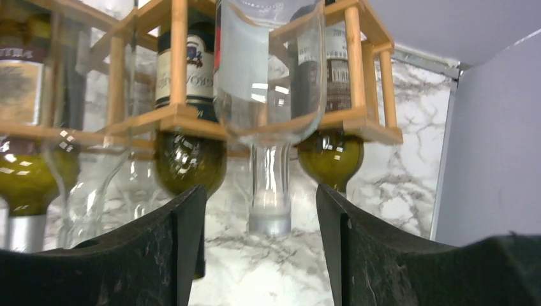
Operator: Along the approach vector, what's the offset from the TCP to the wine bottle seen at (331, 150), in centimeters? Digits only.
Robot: 11.2
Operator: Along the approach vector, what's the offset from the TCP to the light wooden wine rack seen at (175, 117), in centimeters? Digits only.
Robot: 7.2
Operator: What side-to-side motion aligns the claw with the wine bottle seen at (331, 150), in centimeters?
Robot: right: 6.9
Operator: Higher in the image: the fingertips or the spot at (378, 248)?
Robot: the fingertips
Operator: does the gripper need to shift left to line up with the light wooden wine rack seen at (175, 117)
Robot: yes
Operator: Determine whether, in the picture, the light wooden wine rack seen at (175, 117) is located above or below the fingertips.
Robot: above
